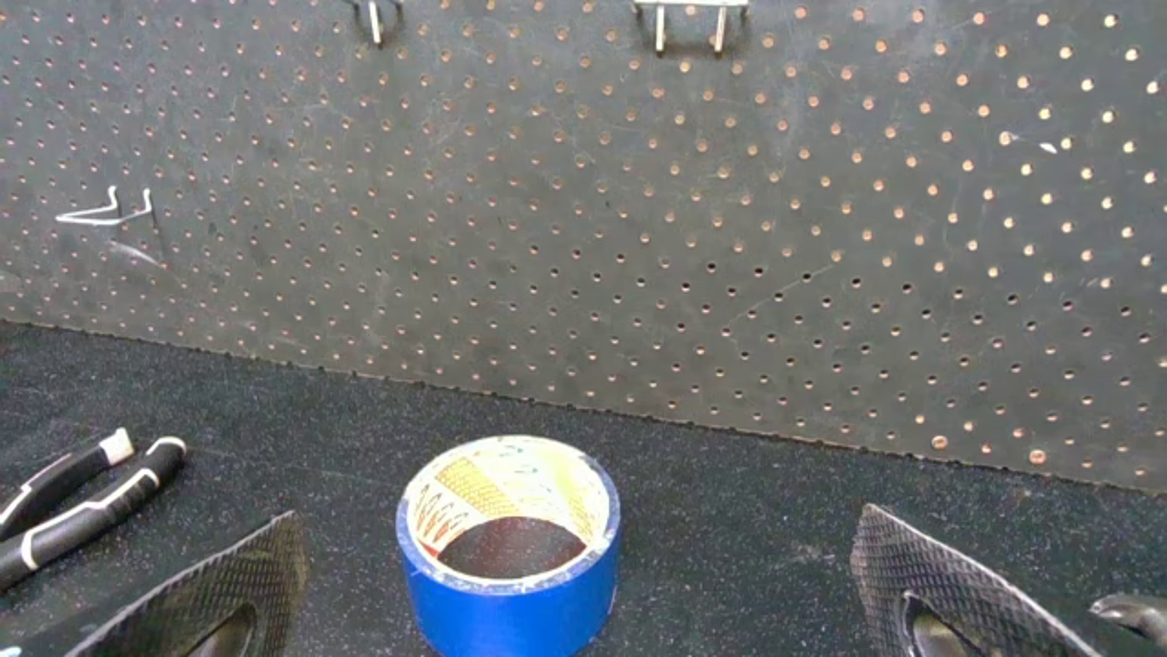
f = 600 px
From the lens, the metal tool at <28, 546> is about 268 mm away.
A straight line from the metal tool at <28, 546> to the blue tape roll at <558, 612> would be 245 mm long.
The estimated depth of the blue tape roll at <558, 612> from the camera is 225 mm.
